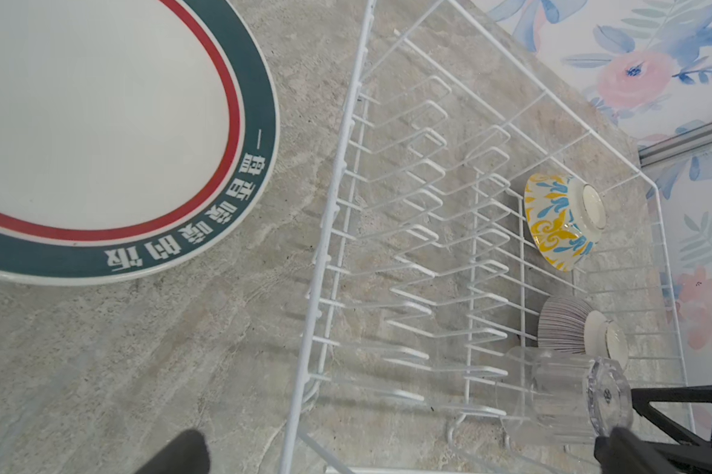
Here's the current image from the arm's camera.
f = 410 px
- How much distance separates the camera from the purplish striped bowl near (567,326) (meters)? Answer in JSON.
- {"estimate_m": 0.424}
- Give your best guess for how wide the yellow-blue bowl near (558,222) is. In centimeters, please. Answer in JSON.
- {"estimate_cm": 9.2}
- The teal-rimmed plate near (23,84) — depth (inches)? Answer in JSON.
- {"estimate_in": 8.1}
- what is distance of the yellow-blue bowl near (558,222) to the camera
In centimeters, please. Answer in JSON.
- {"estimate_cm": 46.2}
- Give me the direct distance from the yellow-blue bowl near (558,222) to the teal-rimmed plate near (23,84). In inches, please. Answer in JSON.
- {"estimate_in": 17.9}
